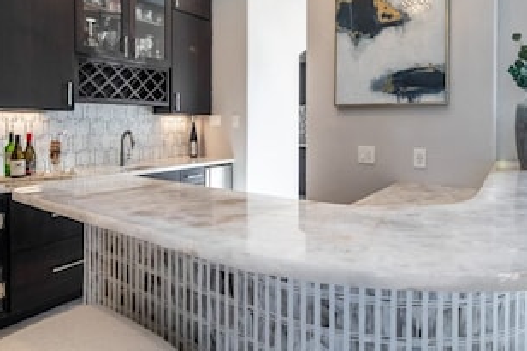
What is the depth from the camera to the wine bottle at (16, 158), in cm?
264.6
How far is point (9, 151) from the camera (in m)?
2.666
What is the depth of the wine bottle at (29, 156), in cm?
272.5
